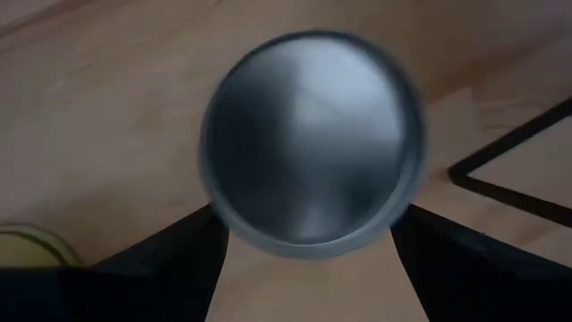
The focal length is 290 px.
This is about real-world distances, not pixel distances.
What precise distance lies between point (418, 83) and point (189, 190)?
163 mm

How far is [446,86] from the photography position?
19.3 cm

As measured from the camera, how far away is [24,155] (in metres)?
0.157

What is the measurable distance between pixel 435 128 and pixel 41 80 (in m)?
0.237

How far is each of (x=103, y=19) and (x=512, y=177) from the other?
0.289m

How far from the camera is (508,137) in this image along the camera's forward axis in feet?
0.686

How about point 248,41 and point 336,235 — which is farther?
point 248,41

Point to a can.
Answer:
(311, 142)

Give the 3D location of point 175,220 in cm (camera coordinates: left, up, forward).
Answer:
(7.0, -3.5, 18.0)

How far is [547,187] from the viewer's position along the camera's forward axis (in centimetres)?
22.5

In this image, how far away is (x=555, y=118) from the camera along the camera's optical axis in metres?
0.213

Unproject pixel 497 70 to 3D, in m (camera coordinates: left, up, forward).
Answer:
(-0.144, 0.065, 0.197)

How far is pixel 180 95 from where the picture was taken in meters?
0.165

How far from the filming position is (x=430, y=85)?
191 millimetres

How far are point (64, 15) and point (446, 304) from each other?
0.206 metres

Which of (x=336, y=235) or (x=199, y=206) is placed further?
(x=199, y=206)

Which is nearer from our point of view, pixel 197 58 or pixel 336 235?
pixel 336 235

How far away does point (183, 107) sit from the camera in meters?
0.167
